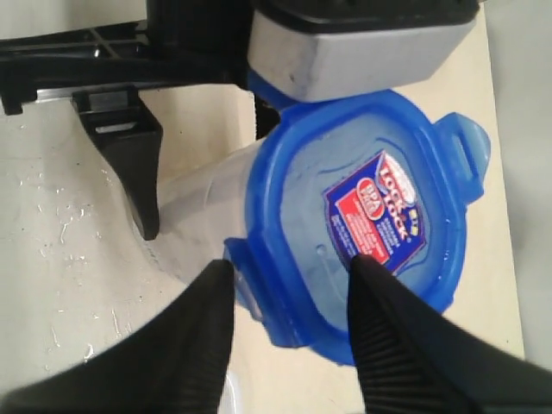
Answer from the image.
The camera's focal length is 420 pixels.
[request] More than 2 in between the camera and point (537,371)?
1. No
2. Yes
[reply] 2
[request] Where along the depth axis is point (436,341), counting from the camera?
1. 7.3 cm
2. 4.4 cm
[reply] 1
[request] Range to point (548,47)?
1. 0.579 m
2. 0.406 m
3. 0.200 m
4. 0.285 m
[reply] 2
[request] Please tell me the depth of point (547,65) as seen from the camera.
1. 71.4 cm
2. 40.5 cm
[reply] 2
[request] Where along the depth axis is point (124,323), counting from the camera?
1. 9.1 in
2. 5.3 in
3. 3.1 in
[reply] 1
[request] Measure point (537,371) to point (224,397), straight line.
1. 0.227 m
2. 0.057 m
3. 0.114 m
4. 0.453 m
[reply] 1
